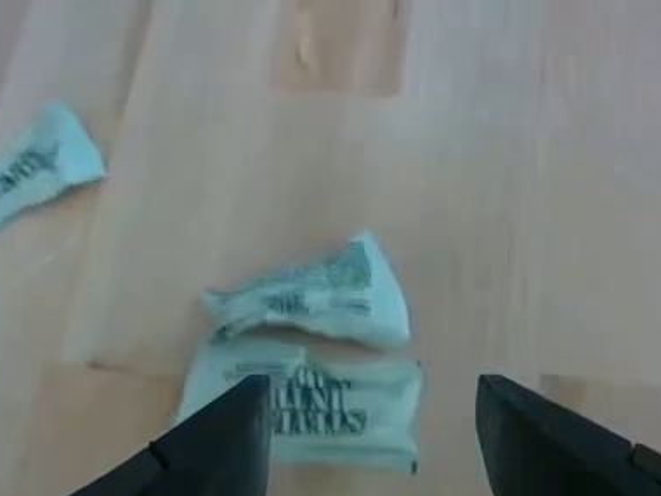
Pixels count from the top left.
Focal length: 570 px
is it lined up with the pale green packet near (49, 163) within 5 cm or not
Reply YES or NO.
NO.
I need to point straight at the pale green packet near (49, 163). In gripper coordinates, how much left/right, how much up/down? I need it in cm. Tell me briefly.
Move 9.6 cm to the left and 3.7 cm up.
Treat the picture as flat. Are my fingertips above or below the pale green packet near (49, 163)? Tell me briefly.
The fingertips appear below the pale green packet near (49, 163) in the picture.
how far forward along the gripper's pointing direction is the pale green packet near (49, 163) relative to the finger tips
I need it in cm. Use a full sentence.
For the fingertips to be even with the pale green packet near (49, 163), the arm must advance 7.8 cm.
